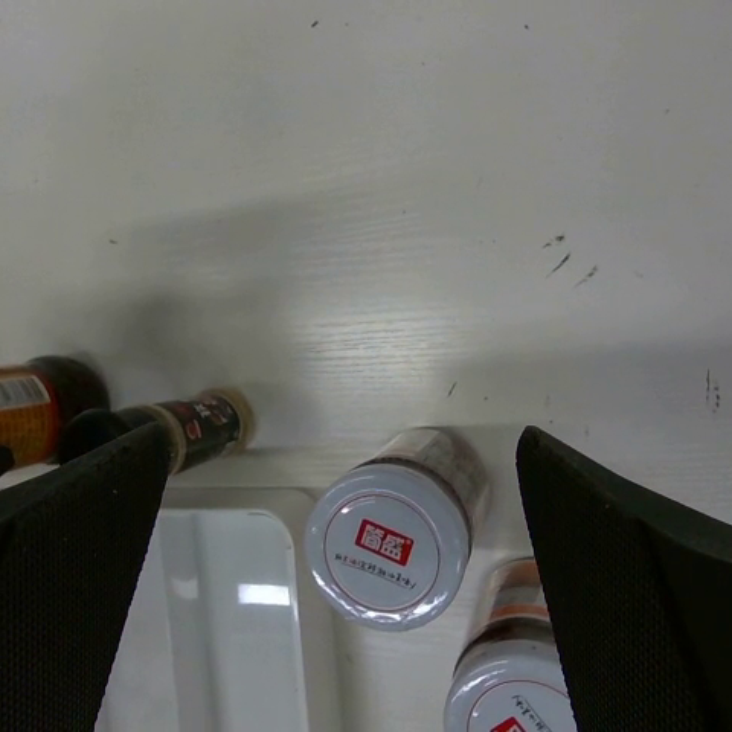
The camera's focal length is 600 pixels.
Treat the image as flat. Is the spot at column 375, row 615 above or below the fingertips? below
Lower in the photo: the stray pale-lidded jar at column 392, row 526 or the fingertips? the stray pale-lidded jar at column 392, row 526
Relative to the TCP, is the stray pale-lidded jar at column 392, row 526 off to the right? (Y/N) Y
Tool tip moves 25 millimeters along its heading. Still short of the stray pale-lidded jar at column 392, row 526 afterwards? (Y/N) N
